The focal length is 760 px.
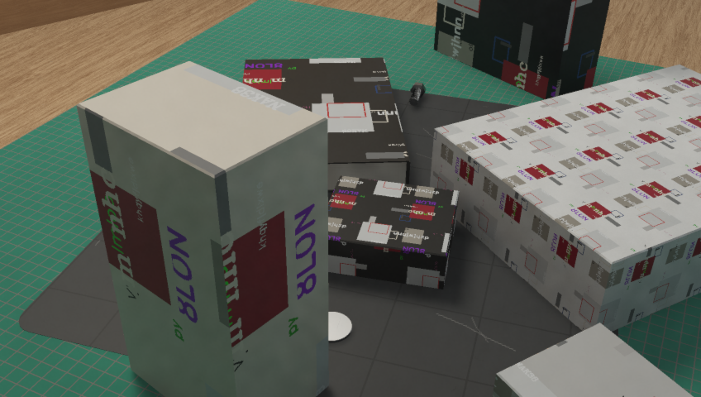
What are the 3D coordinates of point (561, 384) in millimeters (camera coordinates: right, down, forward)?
(107, 94, 386)

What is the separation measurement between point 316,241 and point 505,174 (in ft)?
0.607

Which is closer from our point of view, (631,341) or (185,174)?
(185,174)

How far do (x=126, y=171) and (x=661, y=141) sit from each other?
37.7 centimetres

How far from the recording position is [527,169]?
501 millimetres

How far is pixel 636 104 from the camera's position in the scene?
1.910ft

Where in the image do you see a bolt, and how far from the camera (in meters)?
(417, 93), 0.706 meters

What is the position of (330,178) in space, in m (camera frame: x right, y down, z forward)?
(-0.015, -0.015, 0.578)

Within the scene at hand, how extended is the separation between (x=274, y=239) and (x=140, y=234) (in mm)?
65

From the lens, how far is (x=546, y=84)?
71.1 centimetres

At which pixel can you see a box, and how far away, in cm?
(214, 232), 30.4 cm

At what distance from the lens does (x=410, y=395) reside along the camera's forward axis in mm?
415

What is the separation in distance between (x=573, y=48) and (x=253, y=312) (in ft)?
1.537

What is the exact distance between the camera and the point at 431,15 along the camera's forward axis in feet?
9.475

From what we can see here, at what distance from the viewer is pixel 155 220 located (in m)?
0.333

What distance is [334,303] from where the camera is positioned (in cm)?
47.7

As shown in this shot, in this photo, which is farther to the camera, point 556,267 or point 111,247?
point 556,267

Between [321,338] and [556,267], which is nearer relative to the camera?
[321,338]

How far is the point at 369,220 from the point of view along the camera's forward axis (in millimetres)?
503
